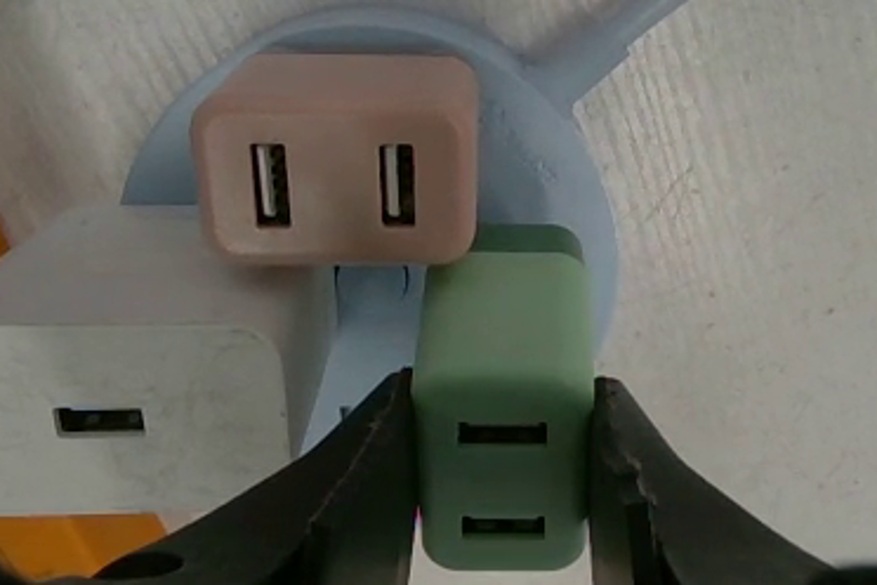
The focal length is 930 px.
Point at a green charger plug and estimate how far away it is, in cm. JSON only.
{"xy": [505, 385], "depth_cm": 12.7}
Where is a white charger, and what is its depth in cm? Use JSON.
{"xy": [116, 371], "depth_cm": 13.0}
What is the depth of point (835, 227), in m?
0.222
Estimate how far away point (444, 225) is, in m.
0.135
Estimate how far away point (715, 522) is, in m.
0.088
